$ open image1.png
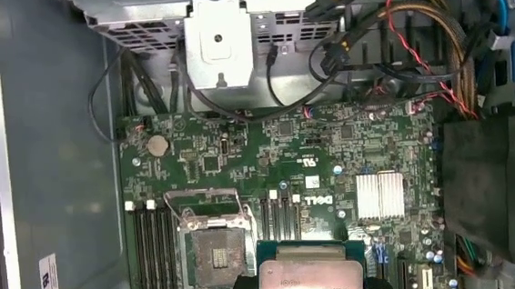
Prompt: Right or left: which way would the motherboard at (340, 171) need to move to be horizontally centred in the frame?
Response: left

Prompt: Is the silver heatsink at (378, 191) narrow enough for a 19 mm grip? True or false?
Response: false

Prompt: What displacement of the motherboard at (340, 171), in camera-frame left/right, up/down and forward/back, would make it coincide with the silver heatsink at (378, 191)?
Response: right by 36 mm, then down by 19 mm, then back by 4 mm

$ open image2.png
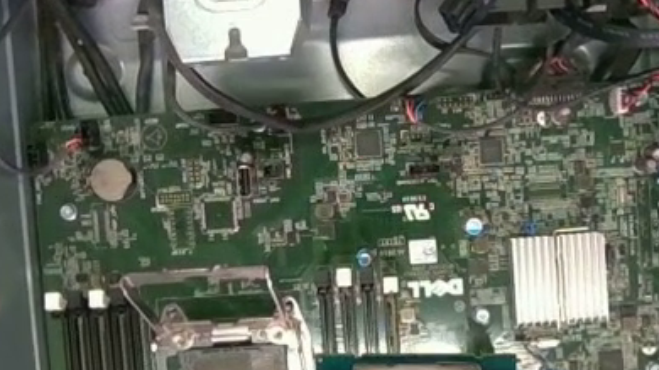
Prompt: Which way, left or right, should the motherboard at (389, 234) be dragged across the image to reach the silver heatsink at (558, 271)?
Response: right

